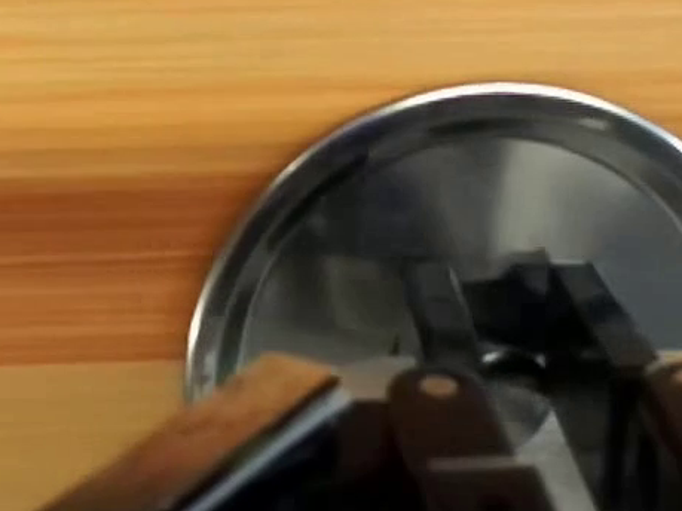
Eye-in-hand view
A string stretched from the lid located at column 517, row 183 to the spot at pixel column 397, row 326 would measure three centimetres.
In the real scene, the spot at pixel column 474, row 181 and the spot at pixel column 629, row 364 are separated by five centimetres, point to point.
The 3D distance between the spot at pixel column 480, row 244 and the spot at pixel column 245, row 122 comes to four centimetres.
